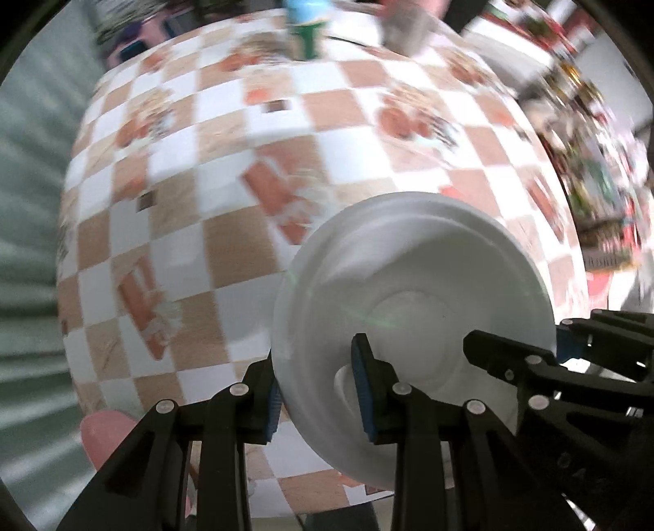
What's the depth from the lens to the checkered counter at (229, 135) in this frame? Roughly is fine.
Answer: 23 centimetres
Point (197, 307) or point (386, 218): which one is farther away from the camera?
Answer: point (197, 307)
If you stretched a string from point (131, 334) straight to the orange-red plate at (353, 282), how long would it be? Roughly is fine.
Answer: I can't answer that: there isn't an orange-red plate in the photo.
